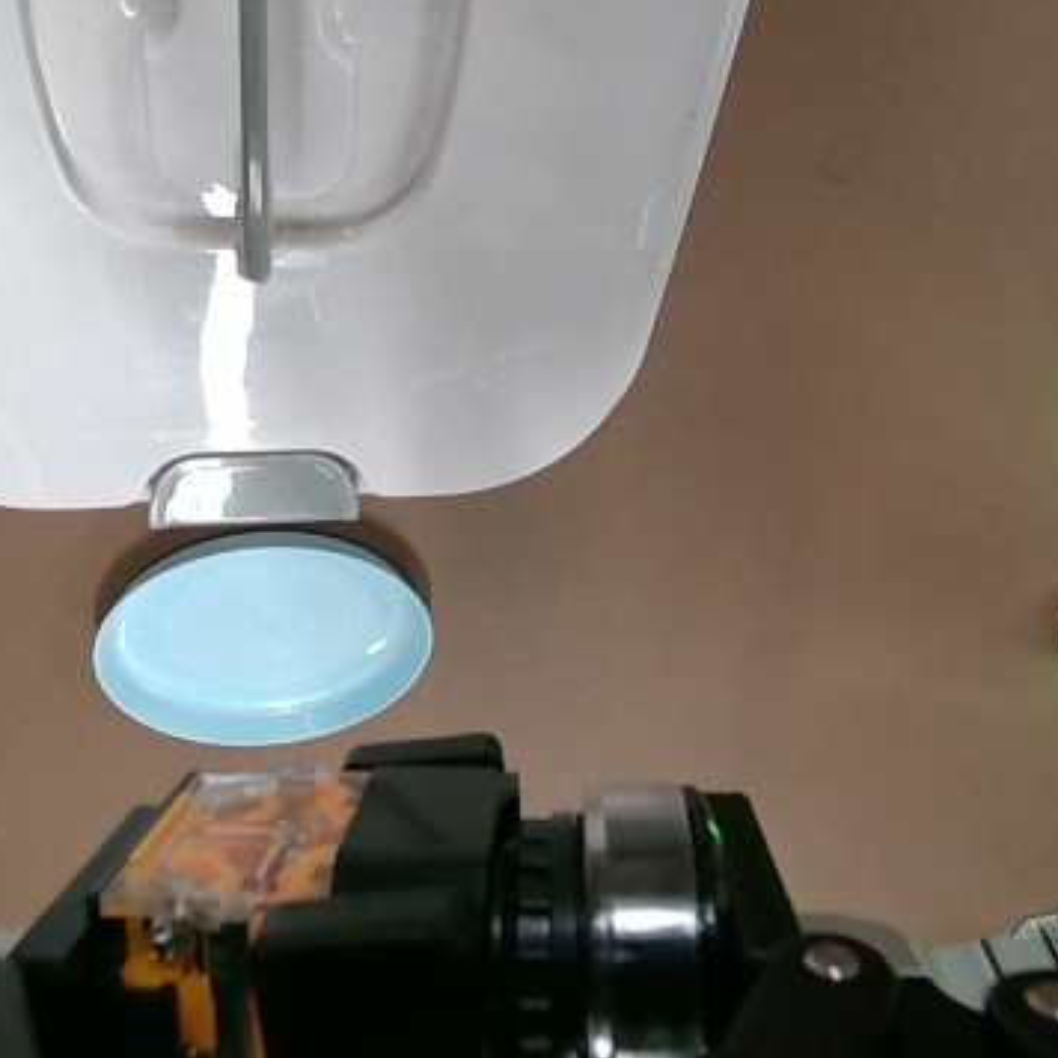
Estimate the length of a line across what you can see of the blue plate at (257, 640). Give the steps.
True size ≈ 18.1 cm
Opposite edges: (99, 638), (429, 638)
Apparent size = 429 - 99 = 330 px
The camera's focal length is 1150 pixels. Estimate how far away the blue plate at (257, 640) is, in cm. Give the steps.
Depth = focal length · true size / apparent size = 1150 · 18.1 / 330 = 63.1 cm
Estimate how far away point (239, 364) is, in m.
0.32
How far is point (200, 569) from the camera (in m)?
0.59
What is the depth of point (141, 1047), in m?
0.12
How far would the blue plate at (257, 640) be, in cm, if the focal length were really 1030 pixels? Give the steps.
Depth = focal length · true size / apparent size = 1030 · 18.1 / 330 = 56.5 cm
